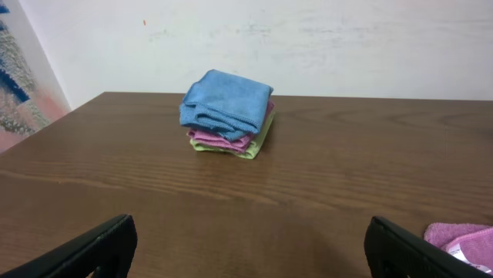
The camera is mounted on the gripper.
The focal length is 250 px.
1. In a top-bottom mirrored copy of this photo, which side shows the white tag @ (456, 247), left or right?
right
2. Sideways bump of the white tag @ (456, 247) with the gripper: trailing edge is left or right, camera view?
left
